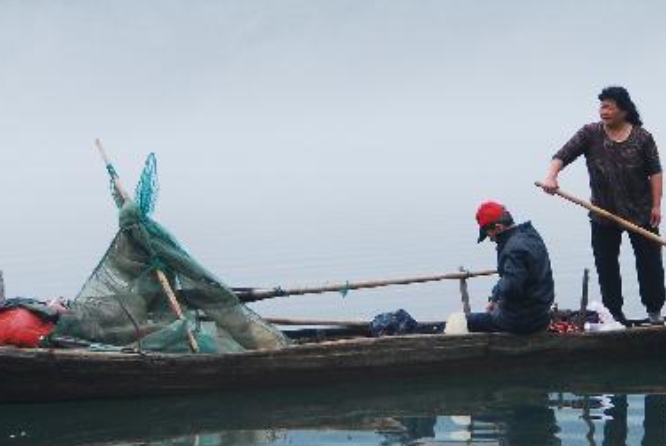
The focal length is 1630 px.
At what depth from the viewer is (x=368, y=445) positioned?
40.6ft

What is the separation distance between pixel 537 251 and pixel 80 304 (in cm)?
388

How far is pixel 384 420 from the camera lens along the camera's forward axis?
43.4 ft

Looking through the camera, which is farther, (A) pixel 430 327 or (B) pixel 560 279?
(B) pixel 560 279

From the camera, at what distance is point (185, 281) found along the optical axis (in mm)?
14147

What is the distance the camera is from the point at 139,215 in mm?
13748

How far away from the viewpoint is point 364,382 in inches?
558

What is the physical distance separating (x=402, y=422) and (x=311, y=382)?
3.66 ft

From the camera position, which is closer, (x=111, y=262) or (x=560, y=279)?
(x=111, y=262)

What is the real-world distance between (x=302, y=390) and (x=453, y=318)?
1.45 metres

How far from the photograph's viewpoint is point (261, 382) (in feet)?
45.4

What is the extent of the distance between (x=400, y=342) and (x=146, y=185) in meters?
2.56

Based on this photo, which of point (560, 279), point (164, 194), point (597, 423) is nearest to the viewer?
point (597, 423)

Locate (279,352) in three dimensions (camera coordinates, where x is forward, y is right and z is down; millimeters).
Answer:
(13628, -443, 1080)

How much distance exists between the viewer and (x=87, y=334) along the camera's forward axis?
13939 mm

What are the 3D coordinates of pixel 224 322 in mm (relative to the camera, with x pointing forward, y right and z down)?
(14164, -935, 860)

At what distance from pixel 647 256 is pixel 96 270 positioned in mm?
4991

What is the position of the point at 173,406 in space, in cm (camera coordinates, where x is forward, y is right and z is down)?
(1420, -138, 158)

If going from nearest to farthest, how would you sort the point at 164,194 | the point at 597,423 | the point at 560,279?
the point at 597,423, the point at 560,279, the point at 164,194

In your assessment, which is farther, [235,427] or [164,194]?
[164,194]

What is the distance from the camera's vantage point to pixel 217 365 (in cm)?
1360

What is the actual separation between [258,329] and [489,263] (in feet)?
42.5

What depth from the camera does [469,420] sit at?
13077 millimetres
